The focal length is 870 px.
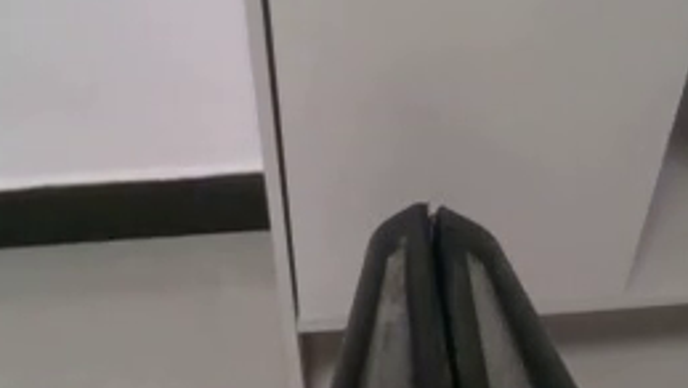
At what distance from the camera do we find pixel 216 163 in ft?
2.438

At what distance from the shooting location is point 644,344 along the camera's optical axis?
0.652 m

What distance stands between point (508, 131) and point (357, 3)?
11.2 cm

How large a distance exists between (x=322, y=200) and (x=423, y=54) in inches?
4.01

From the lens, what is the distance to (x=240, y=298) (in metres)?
0.713

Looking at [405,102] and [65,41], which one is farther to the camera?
[65,41]

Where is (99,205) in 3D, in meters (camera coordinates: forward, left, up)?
(0.747, 0.212, -0.011)

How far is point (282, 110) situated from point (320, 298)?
0.139 meters

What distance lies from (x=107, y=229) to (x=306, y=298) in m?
0.298

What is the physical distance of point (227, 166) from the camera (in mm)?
746

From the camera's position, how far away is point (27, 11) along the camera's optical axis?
65.2 cm

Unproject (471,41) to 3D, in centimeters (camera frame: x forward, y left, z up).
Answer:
(43.1, -6.2, 7.4)

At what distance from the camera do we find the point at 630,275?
1.860 ft

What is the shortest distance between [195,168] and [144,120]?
0.060 meters

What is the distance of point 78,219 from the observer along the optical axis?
0.753m

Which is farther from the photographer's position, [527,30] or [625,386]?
[625,386]

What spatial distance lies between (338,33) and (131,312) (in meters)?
0.377

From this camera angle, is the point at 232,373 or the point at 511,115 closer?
the point at 511,115

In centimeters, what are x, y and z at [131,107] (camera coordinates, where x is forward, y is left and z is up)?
(70.5, 17.2, 6.8)

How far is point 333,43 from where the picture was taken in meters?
0.425

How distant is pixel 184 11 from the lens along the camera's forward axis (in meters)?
0.662
